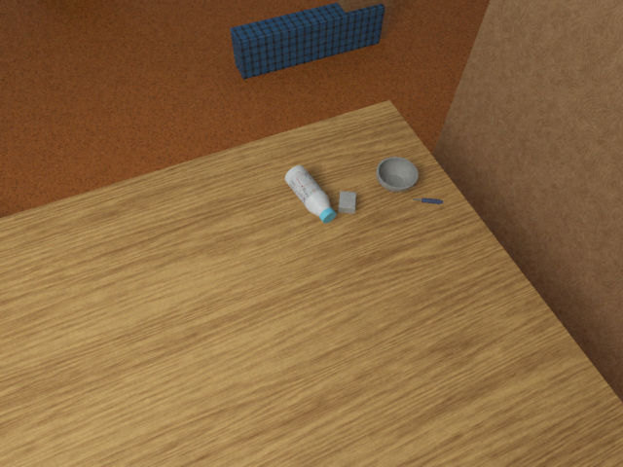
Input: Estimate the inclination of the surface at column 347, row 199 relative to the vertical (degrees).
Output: 90
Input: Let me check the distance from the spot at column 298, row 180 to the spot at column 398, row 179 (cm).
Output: 21.6
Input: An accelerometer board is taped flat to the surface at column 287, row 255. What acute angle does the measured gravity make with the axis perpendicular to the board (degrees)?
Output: 0
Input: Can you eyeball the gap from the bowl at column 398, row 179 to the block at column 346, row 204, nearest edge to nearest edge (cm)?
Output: 5.2
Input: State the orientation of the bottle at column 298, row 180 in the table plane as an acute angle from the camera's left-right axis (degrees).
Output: 57
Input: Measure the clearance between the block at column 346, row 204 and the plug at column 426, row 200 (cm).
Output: 11.7
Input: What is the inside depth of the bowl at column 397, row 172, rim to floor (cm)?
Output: 3.0
